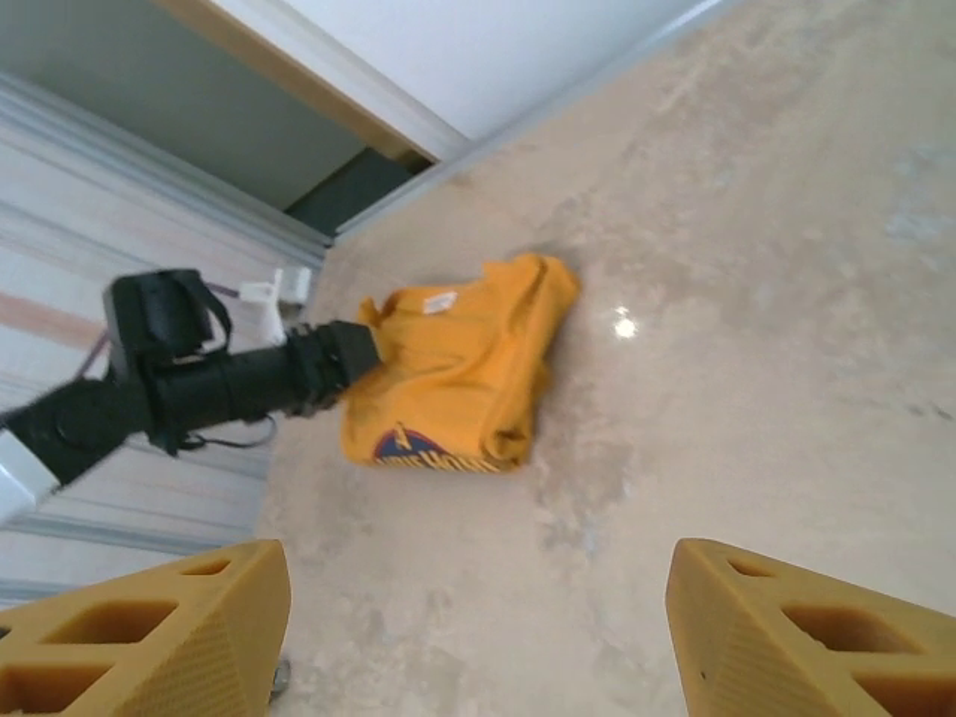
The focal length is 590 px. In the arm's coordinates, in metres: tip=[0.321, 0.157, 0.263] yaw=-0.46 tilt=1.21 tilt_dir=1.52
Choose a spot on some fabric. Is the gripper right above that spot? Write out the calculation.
Fabric: at (453, 395)
Going straight down, the gripper lands at: (923, 666)
Error right in the image ≈ -0.245 m
Error up in the image ≈ 0.202 m
Image right, in the arm's axes = (cos(yaw), sin(yaw)) = (cos(-0.46), sin(-0.46)) = (0.896, -0.444)
Image up, in the arm's axes = (-sin(yaw), cos(yaw)) = (0.444, 0.896)
Move = error right × image right + error up × image up = -0.245 × (0.896, -0.444) + 0.202 × (0.444, 0.896) = (-0.130, 0.290) m
New position = tip + move = (0.321, 0.157) + (-0.130, 0.290) = (0.191, 0.447) m
Length of the move = √((-0.130)² + 0.290²) = 0.318 m
Lined up (within 0.02 m)? 0.318 ≥ 0.02, so no
